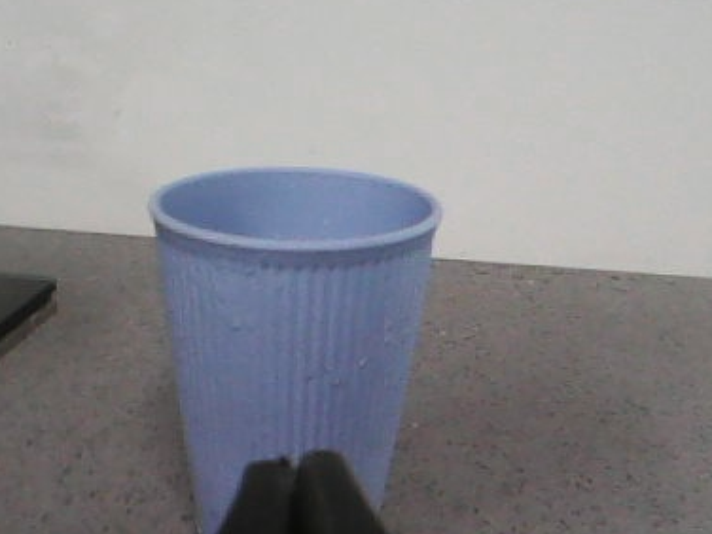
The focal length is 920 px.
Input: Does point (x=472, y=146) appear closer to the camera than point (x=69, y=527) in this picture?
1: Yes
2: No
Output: 2
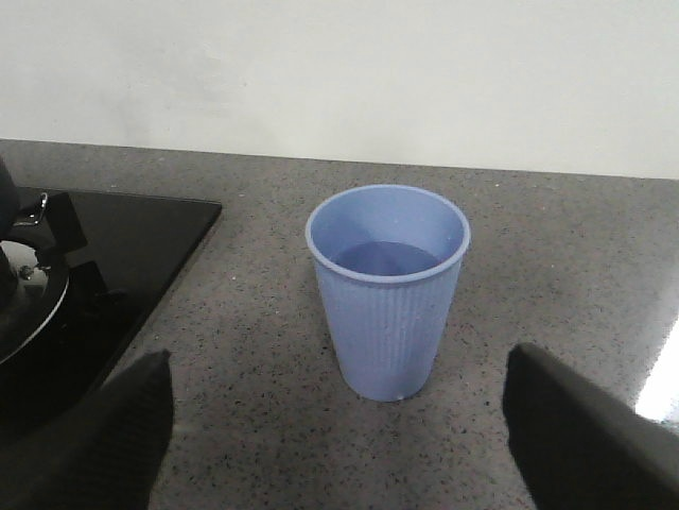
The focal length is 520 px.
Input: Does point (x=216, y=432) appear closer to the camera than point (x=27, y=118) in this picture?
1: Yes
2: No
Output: 1
